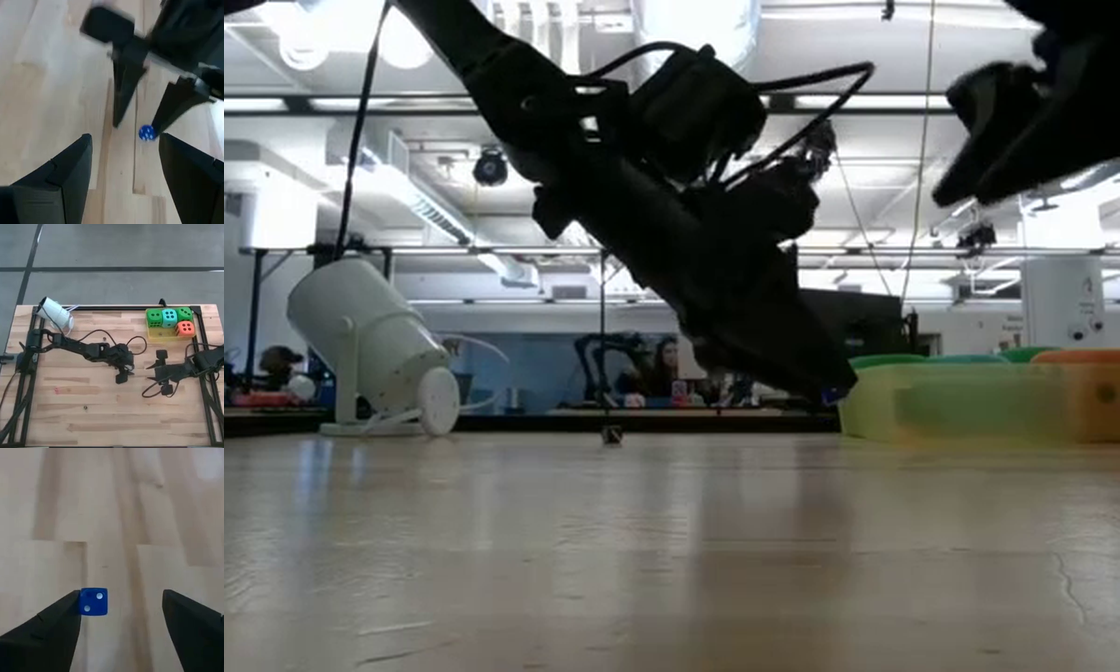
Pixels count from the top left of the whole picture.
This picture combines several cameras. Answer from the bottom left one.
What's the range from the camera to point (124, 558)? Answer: I'd say 16.5 centimetres.
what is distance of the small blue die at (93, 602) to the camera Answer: Roughly 9.6 centimetres.
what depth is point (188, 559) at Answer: It's roughly 17.7 centimetres from the lens.
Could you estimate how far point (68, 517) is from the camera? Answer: I'd say 17.3 centimetres.
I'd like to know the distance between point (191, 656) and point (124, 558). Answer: It comes to 9.6 centimetres.
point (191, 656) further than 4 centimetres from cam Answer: yes
